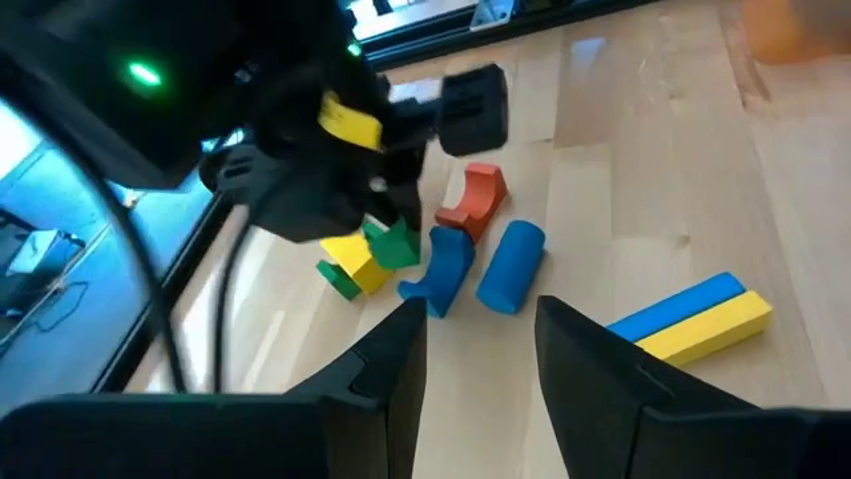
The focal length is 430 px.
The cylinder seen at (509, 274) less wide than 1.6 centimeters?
no

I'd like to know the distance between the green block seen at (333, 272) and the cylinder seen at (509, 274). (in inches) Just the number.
5.6

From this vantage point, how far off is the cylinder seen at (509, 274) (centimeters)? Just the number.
28.7

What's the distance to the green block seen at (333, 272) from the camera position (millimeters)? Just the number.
345

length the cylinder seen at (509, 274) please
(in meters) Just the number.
0.065

